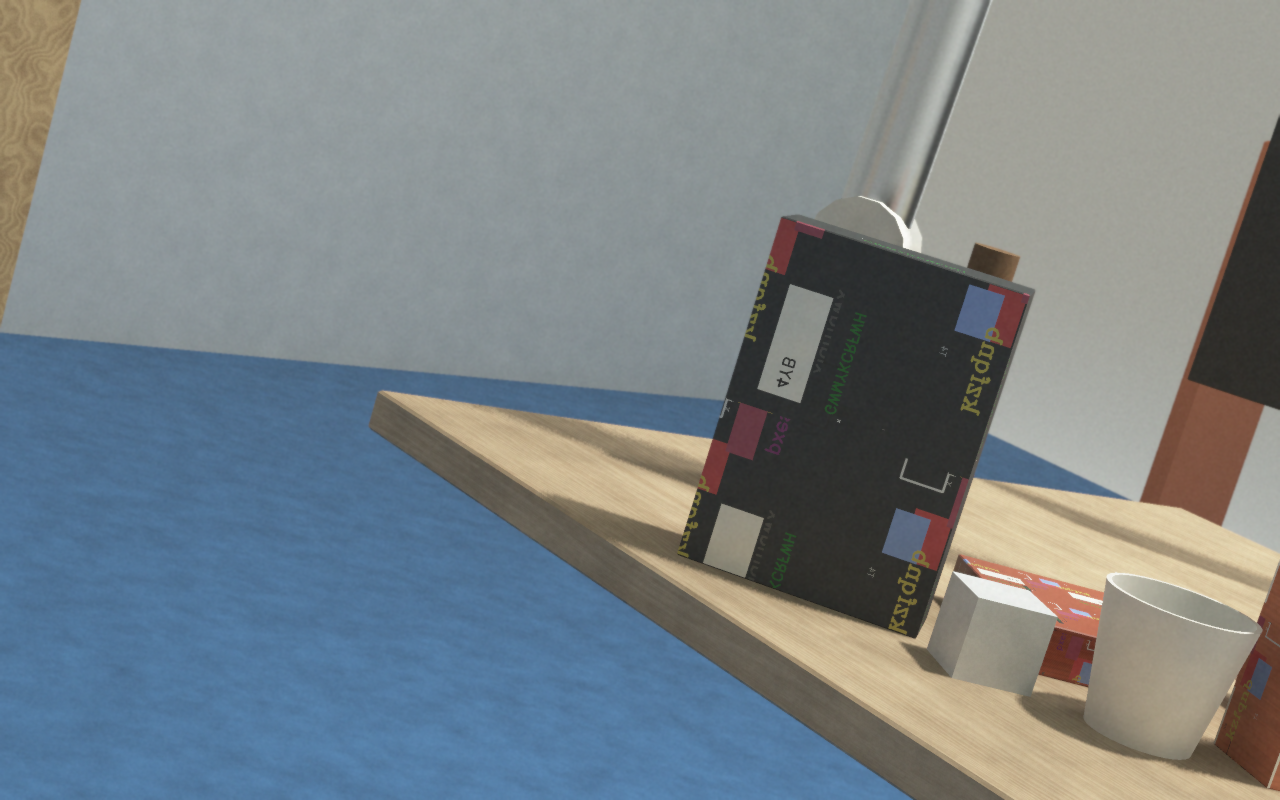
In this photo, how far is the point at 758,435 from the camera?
131.0 cm

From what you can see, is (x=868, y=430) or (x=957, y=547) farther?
(x=957, y=547)

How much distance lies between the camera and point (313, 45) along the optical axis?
4881mm

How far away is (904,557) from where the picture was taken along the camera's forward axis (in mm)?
1297

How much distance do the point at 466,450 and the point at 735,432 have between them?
224 mm

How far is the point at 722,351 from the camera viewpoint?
20.768ft

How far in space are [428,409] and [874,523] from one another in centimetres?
37.9

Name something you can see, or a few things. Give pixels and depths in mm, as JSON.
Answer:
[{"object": "box", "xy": [854, 422], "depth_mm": 1295}]

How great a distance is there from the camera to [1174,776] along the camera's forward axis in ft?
3.85

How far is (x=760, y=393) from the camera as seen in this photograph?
1.31 metres

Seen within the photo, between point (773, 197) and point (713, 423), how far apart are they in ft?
2.40

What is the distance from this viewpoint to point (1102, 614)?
48.09 inches

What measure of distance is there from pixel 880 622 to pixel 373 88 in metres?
3.92

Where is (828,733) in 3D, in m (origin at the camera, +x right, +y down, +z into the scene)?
(0.100, 0.178, 1.152)

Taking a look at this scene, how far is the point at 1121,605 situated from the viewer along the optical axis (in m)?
1.20

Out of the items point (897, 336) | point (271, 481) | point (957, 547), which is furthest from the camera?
point (271, 481)

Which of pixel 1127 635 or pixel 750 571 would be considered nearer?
pixel 1127 635

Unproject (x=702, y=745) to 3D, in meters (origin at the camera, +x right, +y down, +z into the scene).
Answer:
(0.095, 0.523, 3.270)
